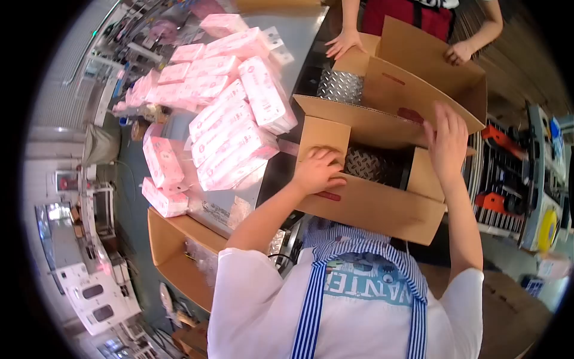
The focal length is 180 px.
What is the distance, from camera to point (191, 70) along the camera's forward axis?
0.530m

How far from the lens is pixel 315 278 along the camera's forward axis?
0.240 meters

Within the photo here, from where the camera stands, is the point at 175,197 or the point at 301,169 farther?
the point at 175,197

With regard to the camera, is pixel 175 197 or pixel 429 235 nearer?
pixel 429 235

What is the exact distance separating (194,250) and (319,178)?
0.900m

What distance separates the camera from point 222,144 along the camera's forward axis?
498mm

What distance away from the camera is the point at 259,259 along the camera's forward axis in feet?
1.006

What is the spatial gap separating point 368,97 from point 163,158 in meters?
0.935

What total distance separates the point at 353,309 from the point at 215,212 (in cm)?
63.0

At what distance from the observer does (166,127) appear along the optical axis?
1.331 metres

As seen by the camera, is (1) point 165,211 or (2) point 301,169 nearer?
(2) point 301,169

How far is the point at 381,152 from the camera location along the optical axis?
2.593ft

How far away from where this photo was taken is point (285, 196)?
16.06 inches

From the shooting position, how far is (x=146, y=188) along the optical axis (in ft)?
2.024

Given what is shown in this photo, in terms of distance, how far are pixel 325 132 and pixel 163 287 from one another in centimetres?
356.0

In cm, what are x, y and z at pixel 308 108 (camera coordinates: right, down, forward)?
(1.2, -21.3, 47.4)

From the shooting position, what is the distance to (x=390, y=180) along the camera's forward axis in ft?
2.593

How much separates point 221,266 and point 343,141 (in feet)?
1.381

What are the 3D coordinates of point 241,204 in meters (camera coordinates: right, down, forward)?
(-0.224, 0.062, 0.633)

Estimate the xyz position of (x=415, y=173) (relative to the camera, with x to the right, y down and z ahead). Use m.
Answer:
(0.296, -0.034, 0.425)

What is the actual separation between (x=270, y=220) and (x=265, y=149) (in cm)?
22.3
